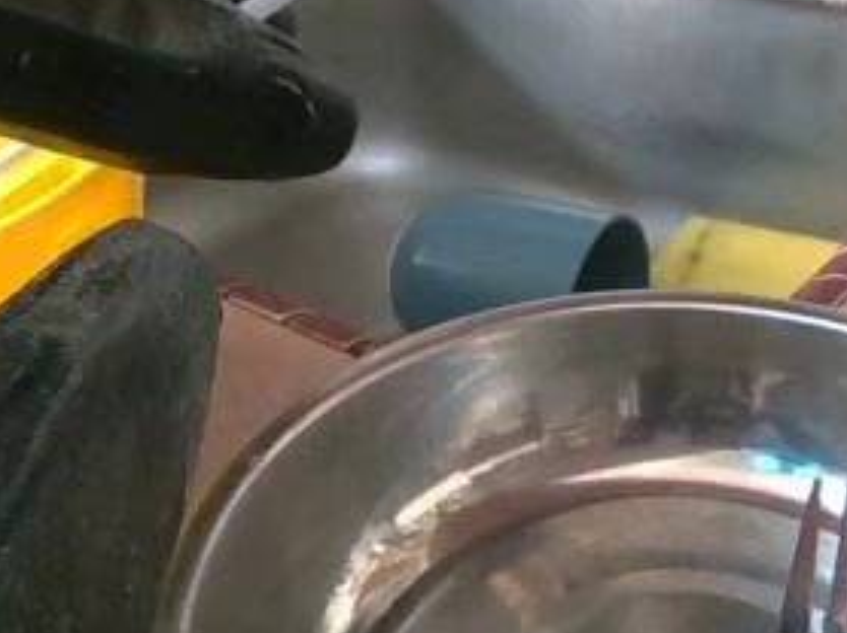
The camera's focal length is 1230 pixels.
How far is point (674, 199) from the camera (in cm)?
59.7
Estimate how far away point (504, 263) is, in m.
0.484
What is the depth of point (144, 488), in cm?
8.1
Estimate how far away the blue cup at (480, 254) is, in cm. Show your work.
Real span: about 10.3 cm
Endpoints: (392, 270), (638, 226)
Span in pixels = sqrt((638 - 392)^2 + (270 - 226)^2) = 250 px
Distance from the camera = focal length * real span / span in pixels = 1230 * 10.3 / 250 = 50.7 cm
